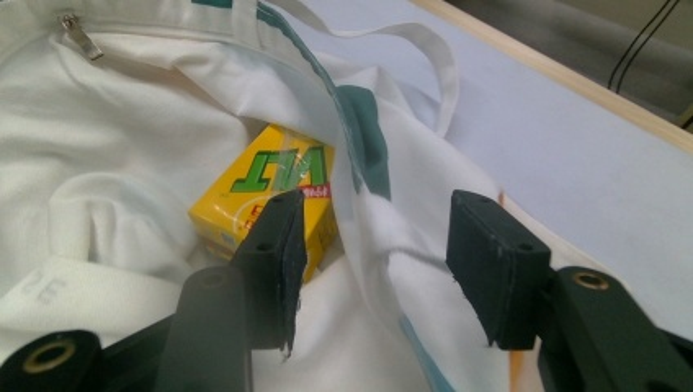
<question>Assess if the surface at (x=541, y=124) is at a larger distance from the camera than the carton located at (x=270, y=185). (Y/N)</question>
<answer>Y</answer>
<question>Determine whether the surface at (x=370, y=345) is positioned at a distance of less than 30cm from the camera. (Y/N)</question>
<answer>Y</answer>
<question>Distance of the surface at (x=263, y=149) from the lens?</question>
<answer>21.3cm</answer>
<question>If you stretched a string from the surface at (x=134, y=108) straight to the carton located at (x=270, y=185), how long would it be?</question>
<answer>10.8cm</answer>
